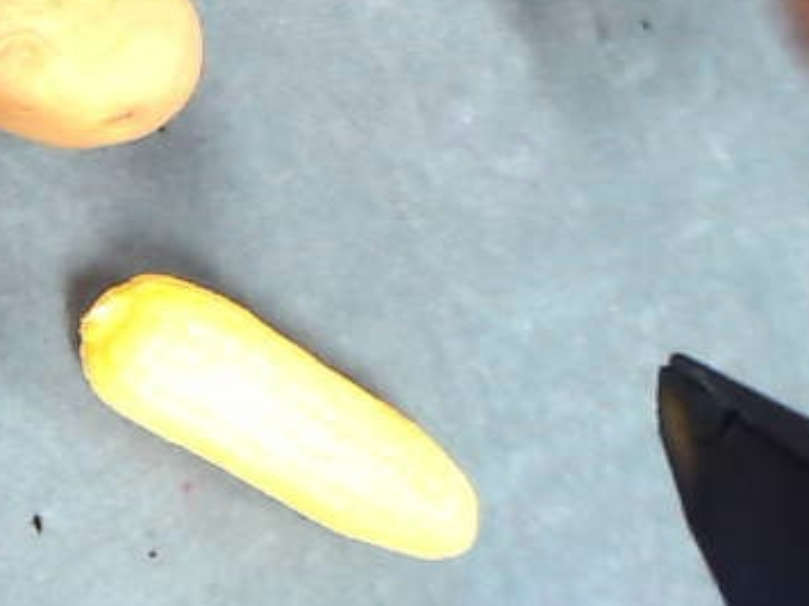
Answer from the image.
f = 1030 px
With a horizontal ruler's zero at the left edge of the photo, which has the larger reading, the tan potato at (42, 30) or the yellow corn cob?

The yellow corn cob.

To centre the yellow corn cob by trimming the frame, which side should I trim, left or right?

Right.

After turning this image 90 degrees to the right, is the tan potato in the bottom or top half?

Top.

